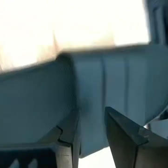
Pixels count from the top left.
the ribbed strap seen at <115, 79> fingertip range (centimeters) ... 5.9
